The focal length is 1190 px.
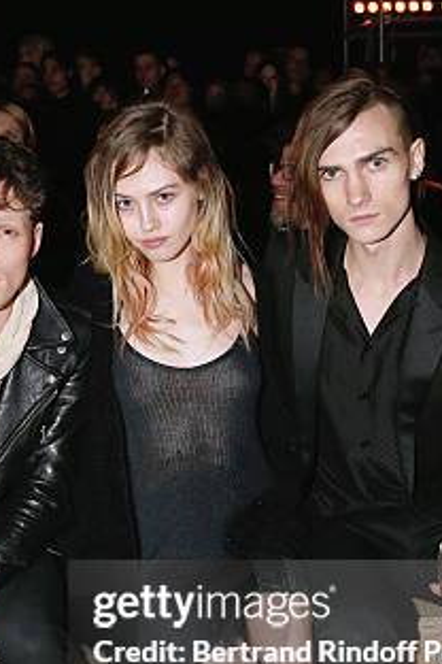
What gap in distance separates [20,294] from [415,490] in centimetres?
96

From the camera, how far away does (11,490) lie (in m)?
2.56

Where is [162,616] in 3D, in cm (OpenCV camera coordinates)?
(-12, 60, 249)

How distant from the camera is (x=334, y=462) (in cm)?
265

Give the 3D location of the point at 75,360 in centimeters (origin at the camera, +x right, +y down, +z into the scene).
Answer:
(-32, 6, 259)

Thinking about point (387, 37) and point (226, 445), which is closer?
point (226, 445)

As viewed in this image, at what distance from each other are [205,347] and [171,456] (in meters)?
0.25

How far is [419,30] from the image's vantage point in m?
10.7

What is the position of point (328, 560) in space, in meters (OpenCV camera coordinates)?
(0.23, 0.48, 2.50)

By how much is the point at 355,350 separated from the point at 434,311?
0.19m

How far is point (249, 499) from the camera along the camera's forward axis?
8.47ft

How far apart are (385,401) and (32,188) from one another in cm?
88

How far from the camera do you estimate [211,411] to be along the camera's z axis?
8.44ft

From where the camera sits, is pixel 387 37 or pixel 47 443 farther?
pixel 387 37

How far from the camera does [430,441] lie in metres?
2.59

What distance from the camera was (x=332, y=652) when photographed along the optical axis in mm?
2317

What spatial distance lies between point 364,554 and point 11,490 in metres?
0.77

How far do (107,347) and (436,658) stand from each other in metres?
0.99

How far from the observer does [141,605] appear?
2.51m

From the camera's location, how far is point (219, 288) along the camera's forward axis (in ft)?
8.75
